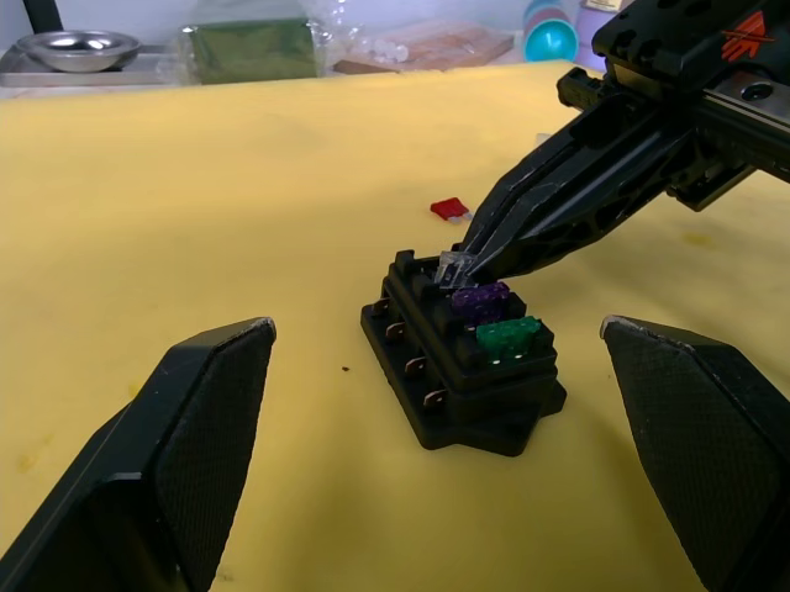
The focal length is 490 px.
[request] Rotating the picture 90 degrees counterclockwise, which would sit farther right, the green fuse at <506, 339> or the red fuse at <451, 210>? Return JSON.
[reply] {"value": "the green fuse"}
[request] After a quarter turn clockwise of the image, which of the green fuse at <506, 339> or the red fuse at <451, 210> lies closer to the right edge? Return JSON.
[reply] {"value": "the red fuse"}
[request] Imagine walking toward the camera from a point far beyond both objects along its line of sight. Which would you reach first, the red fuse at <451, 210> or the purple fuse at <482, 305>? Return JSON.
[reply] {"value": "the red fuse"}
